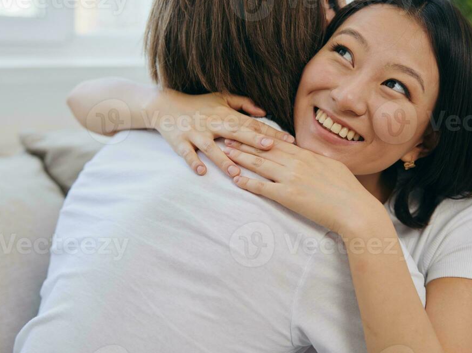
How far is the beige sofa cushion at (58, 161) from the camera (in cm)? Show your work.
Opposite edges: (19, 134), (76, 178)
True size ≈ 14.7 cm
Size in the image = √((76 − 19)² + (178 − 134)²) = 72 px
Focal length ≈ 600 px
Depth = focal length × true size / size in the image = 600 × 14.7 / 72 = 122.5 cm
